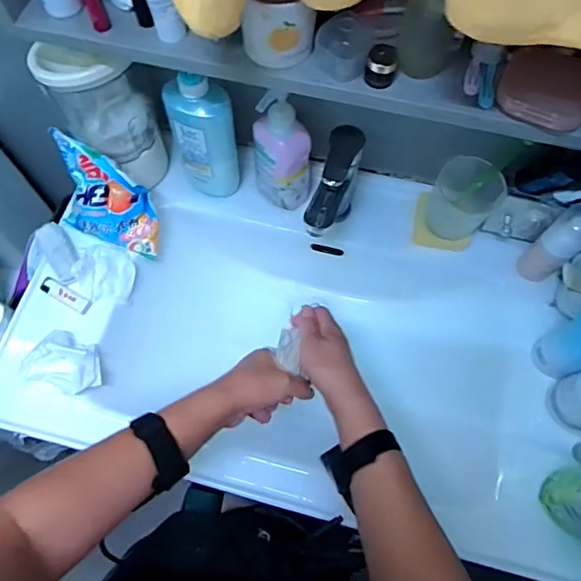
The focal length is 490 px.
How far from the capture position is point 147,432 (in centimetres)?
45.7

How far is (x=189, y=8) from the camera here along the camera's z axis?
352mm

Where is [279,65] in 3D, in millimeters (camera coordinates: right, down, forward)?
(-10, -215, 461)

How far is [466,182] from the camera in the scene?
2.136ft

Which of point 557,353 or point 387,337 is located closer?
point 557,353

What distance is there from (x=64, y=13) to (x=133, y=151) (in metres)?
0.205

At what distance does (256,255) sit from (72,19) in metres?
0.443

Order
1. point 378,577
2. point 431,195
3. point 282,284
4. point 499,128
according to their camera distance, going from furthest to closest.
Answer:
point 282,284, point 431,195, point 499,128, point 378,577

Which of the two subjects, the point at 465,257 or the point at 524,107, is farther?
the point at 465,257

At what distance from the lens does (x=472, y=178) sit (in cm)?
64.7

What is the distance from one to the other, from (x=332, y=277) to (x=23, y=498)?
0.559 meters

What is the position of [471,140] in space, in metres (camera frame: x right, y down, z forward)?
(0.247, -0.206, 0.671)

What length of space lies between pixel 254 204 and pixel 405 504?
51.4cm

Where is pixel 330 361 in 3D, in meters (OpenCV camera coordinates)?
(0.042, 0.075, 0.529)

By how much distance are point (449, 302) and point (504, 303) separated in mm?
74

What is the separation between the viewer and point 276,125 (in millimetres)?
631

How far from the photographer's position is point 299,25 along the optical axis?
1.406 feet

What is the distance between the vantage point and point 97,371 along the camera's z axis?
653 mm

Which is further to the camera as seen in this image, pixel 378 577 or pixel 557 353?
pixel 557 353

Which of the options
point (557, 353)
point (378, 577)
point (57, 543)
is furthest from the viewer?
point (557, 353)

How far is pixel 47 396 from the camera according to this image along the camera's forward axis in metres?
0.712

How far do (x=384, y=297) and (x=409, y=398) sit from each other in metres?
0.159

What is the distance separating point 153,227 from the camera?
28.20 inches
